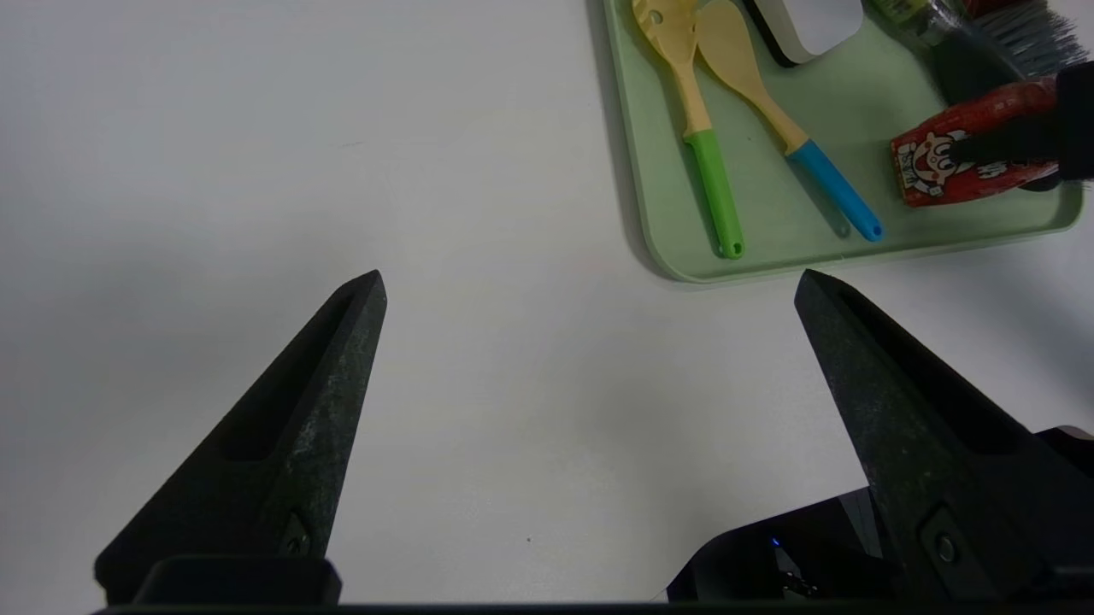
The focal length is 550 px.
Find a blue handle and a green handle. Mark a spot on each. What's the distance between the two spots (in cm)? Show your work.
Blue handle: at (807, 156), depth ≈ 34.0 cm
Green handle: at (701, 139), depth ≈ 31.8 cm
Gap across the image ≈ 7.2 cm
Depth gap = 34.0 − 31.8 = 2.2 cm
Total distance = √(gap across the image² + depth gap²) = √(7.2² + 2.2²) = 7.5 cm
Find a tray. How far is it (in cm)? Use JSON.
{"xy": [860, 95], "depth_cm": 37.2}
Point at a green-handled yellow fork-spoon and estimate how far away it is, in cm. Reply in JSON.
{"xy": [673, 49], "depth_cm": 31.8}
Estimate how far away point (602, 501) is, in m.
0.297
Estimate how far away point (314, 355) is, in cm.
9.3
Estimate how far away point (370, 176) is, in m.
0.278
